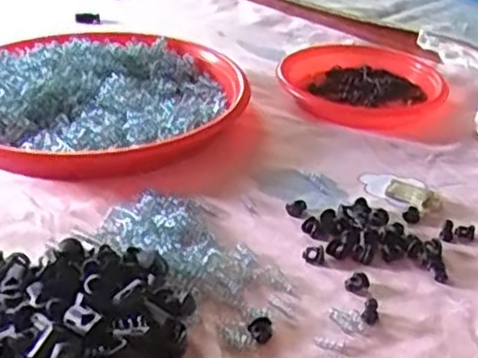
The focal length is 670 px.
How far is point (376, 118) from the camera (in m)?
0.680
